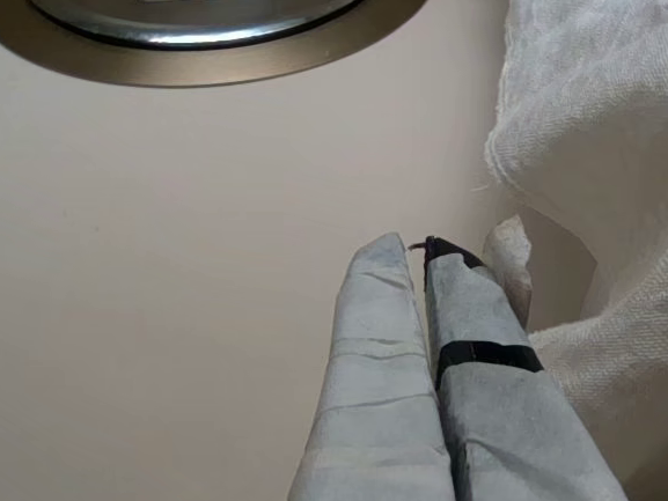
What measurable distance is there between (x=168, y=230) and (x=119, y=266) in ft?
0.068

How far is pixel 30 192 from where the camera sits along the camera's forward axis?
27.3cm

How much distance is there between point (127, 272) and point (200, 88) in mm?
98

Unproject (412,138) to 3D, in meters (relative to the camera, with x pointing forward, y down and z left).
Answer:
(0.286, -0.042, -0.030)

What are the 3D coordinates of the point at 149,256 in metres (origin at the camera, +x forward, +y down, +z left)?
(0.250, 0.002, 0.061)

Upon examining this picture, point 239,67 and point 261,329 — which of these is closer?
point 261,329

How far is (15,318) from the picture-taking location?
0.235 meters

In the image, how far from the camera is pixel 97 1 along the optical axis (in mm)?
346

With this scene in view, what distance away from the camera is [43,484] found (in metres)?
0.197

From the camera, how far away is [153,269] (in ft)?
0.808

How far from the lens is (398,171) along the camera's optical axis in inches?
10.77

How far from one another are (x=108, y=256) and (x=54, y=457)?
73mm

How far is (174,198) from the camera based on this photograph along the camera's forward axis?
26.8 cm

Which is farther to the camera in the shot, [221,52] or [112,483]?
[221,52]

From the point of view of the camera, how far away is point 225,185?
27.2cm

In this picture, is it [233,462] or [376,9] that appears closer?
[233,462]

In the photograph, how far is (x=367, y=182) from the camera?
270 mm

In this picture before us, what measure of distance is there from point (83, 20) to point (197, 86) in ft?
0.223

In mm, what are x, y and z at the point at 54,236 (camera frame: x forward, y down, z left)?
(257, -4, 94)

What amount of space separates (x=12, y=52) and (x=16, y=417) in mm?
184

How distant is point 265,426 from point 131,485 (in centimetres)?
3.9
